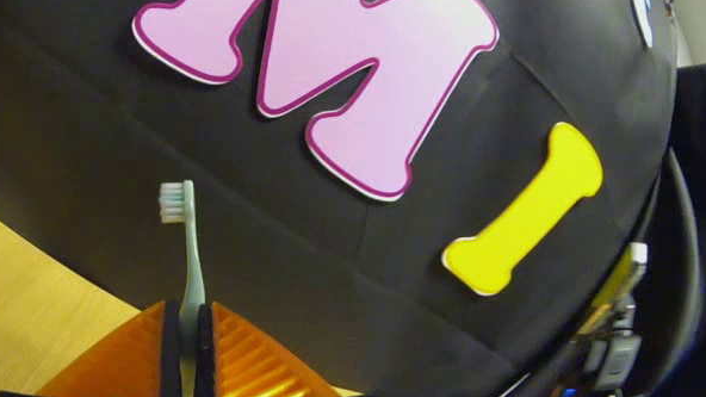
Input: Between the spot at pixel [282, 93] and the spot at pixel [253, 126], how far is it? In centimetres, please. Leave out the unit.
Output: 4.9
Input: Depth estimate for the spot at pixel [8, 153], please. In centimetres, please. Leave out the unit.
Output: 30.6
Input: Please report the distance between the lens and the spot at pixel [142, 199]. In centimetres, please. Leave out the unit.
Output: 37.3
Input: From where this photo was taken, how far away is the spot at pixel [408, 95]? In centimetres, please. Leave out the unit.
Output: 41.6
